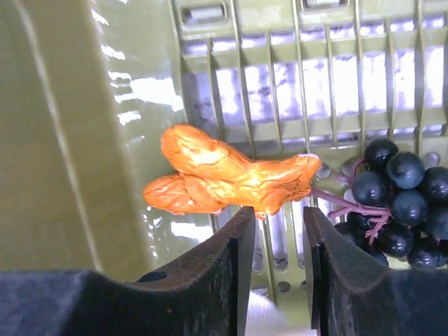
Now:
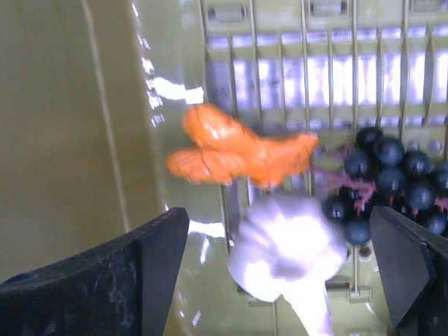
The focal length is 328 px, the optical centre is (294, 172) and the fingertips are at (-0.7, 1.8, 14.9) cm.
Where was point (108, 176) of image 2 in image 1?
[73, 216]
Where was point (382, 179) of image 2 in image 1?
[399, 205]
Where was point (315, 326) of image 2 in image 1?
out of view
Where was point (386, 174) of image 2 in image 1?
[403, 199]
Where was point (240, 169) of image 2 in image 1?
[229, 197]
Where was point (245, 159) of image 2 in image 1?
[233, 185]
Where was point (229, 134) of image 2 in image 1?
[212, 158]
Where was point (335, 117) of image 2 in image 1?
[339, 129]
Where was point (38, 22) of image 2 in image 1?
out of view
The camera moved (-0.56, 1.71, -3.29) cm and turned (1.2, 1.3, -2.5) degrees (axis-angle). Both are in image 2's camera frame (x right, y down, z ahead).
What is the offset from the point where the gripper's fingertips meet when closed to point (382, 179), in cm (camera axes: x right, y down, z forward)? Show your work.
In image 1: (399, 205)
Lens distortion: small
Without the rotation = (399, 205) rotated by (-1.2, -1.3, 2.5) degrees = (389, 216)
Shift in y = 216 − 179 = 37 px
Pixels from centre = 216 − 172 = 44 px
Depth = (focal length × move down − pixels from centre × move ahead) ÷ shift = (328 × 1.71 − 44 × (-3.29)) ÷ 37 = (560.88 − (-144.76)) ÷ 37 = 705.64 ÷ 37 = 19.1 cm
Right of the camera = (x − centre x) × depth ÷ focal length = (382 − 294) × 19.1 ÷ 328 = 5.1 cm
Down from the camera = (y − centre y) × depth ÷ focal length = (179 − 172) × 19.1 ÷ 328 = 0.4 cm
Offset = (right, down, depth) − fingertips = (5.1, 0.4, 19.1) − (-0.7, 1.8, 14.9) = (5.8, -1.4, 4.2) cm
Would the fingertips close on that exact spot? no
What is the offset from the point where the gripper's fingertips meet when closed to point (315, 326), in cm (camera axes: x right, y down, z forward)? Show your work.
In image 1: out of view, so can't triangulate
Depth ≈ 20.4 cm
Right of the camera = (x − centre x) × depth ÷ focal length = (315 − 294) × 20.4 ÷ 328 = 1.3 cm
Down from the camera = (y − centre y) × depth ÷ focal length = (326 − 172) × 20.4 ÷ 328 = 9.6 cm
Offset = (right, down, depth) − fingertips = (1.3, 9.6, 20.4) − (-0.7, 1.8, 14.9) = (2.0, 7.8, 5.5) cm
Would the fingertips close on that exact spot? no
